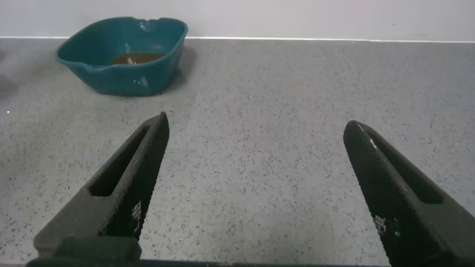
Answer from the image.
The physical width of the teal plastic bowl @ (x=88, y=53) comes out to 206 millimeters.
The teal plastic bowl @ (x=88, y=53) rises 82 millimeters from the counter.
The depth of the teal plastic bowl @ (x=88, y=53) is 477 millimeters.
